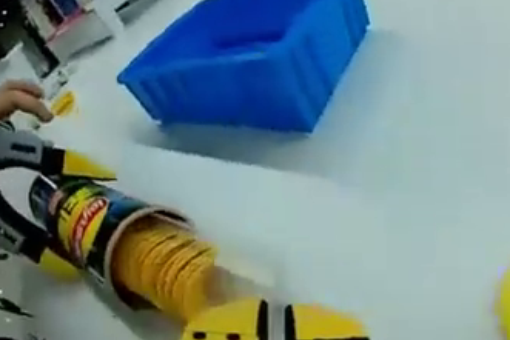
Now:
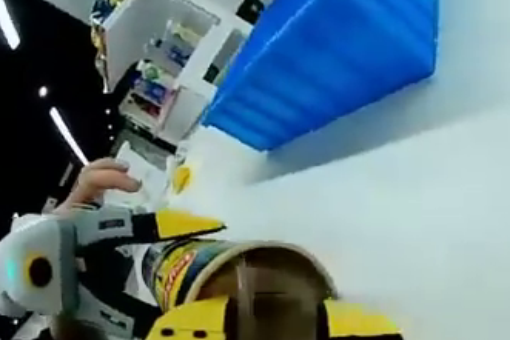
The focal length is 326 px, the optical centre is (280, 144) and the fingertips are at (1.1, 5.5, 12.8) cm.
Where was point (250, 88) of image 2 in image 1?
[174, 79]
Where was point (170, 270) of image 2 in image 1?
[81, 209]
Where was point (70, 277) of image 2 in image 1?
out of view
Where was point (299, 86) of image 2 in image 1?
[209, 96]
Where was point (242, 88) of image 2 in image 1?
[168, 76]
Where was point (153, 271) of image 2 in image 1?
[55, 201]
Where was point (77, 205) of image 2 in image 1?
out of view
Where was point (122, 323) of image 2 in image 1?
[11, 238]
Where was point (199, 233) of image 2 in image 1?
[96, 178]
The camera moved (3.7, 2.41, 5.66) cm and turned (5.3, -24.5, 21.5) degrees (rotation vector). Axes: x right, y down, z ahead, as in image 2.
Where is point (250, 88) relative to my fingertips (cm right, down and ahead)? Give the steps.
Same point in image 1: (174, 79)
Lens distortion: too large to triangulate
Depth by eye ≈ 22.8 cm
Right of the camera = (x - centre x) · depth / focal length = (250 - 280) · 22.8 / 326 = -2.1 cm
Down from the camera = (y - centre y) · depth / focal length = (88 - 144) · 22.8 / 326 = -3.9 cm
Offset = (right, down, depth) - fingertips = (-2.1, -3.9, 22.8) - (1.1, 5.5, 12.8) = (-3.2, -9.4, 10.0) cm
Between the fingers? no
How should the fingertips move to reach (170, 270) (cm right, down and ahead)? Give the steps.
Same point in image 1: (81, 209)
Lens distortion: too large to triangulate
Depth by eye ≈ 15.3 cm
Right of the camera ≈ -5.7 cm
Down from the camera ≈ 6.6 cm
Offset = (right, down, depth) - fingertips = (-5.7, 6.6, 15.3) - (1.1, 5.5, 12.8) = (-6.8, 1.1, 2.5) cm
Between the fingers? no
